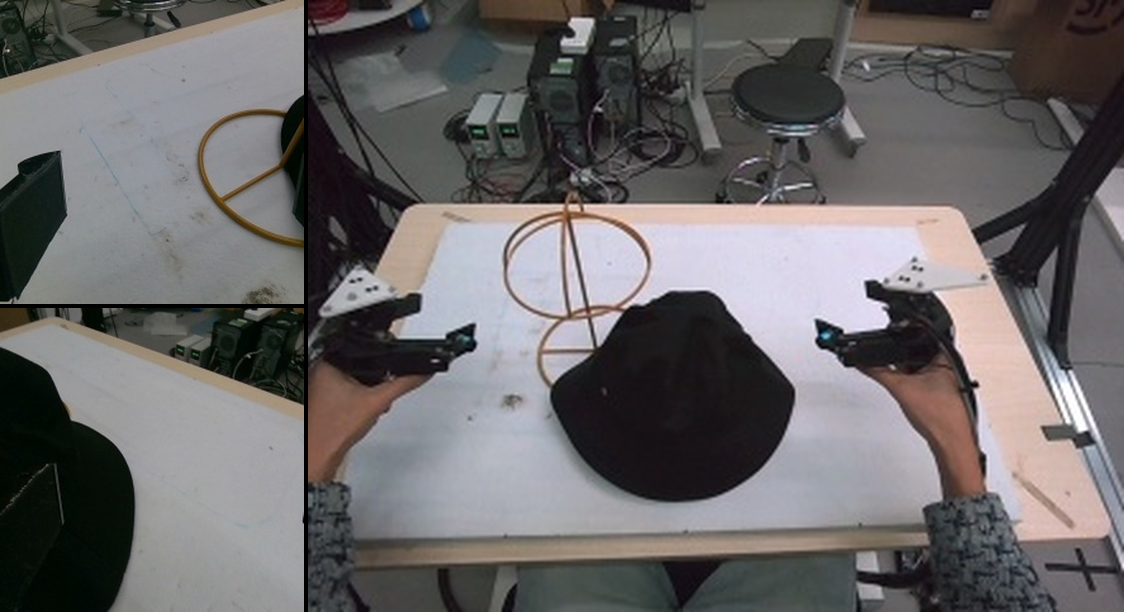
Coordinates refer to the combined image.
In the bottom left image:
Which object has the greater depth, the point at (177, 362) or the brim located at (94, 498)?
point at (177, 362)

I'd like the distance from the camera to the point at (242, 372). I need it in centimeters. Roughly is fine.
160

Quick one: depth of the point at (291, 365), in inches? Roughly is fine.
70

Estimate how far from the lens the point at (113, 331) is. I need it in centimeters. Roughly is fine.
230

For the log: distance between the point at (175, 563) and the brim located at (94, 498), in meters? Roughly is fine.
0.09

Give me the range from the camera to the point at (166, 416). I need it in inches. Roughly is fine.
15

